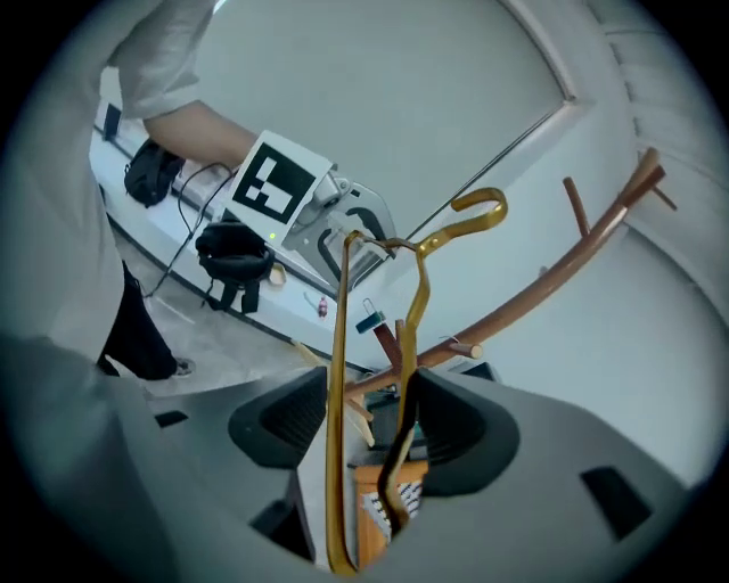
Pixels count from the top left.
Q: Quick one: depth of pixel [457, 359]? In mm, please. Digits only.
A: 1335
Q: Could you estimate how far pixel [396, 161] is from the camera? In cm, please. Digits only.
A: 72.4
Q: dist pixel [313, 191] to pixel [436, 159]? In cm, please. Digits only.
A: 87.6
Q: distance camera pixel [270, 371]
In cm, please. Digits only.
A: 102.3
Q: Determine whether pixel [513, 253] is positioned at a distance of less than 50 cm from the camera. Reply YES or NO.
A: NO
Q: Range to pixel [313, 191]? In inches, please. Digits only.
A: 6.1
